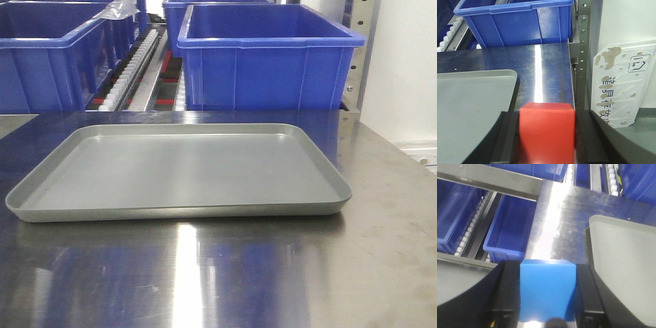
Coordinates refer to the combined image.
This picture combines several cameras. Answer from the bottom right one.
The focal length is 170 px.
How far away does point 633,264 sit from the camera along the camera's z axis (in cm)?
35.6

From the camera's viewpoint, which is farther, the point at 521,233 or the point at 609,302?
the point at 521,233

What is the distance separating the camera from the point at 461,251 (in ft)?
3.22

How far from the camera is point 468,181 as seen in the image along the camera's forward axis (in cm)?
59.7

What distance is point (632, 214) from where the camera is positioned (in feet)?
1.61

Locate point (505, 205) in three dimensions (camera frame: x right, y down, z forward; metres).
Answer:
(-0.234, -0.205, 1.081)

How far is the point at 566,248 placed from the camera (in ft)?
1.18

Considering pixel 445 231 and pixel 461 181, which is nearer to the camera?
pixel 461 181

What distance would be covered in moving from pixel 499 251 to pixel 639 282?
62.3 cm

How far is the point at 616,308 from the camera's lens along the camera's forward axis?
73 mm

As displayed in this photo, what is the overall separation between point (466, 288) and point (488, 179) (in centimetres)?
77.0

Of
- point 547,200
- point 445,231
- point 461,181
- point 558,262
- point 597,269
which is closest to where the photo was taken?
point 558,262

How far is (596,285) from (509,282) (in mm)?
46

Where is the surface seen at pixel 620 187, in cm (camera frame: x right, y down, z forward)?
(28.0, -17.9, 61.1)

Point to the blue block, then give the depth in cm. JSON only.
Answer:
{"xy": [547, 290], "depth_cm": 9.9}

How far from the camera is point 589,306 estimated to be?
0.247 ft

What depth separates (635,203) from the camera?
53.0 cm

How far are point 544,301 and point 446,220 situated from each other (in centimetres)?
111.6
